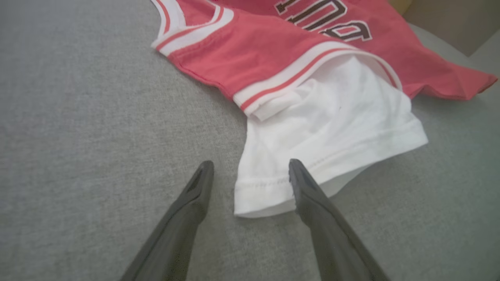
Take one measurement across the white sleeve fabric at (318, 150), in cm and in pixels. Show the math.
True size ≈ 6.7 cm
Edge pixels: (287, 94), (340, 189)
Size in the image = √((340 − 287)² + (189 − 94)²) = 109 px
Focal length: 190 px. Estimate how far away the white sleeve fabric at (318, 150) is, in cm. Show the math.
Depth = focal length × true size / size in the image = 190 × 6.7 / 109 = 11.7 cm
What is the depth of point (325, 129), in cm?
11.8
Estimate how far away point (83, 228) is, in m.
0.08
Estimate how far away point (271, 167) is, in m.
0.11
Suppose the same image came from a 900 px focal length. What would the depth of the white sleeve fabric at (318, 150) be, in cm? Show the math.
Depth = focal length × true size / size in the image = 900 × 6.7 / 109 = 55.3 cm
